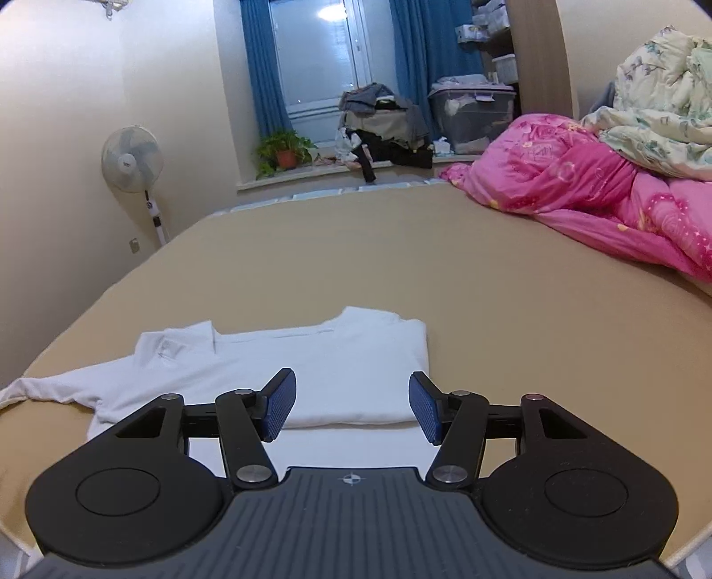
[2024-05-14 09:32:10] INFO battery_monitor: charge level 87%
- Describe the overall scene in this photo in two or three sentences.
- A white garment lies on a broad tan surface in a room, with two black gripper jaws in the foreground. Behind it are a window with blue curtains, a sill holding a plant and a pile of clothes, and a fan near the left wall. Colorful bedding is heaped on the right.
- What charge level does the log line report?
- The log reports a charge level of 87%.
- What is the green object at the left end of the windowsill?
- It is a potted plant.
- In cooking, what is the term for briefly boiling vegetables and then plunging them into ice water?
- Blanching
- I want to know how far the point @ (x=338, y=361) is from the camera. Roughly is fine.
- ~40cm
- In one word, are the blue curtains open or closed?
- Open
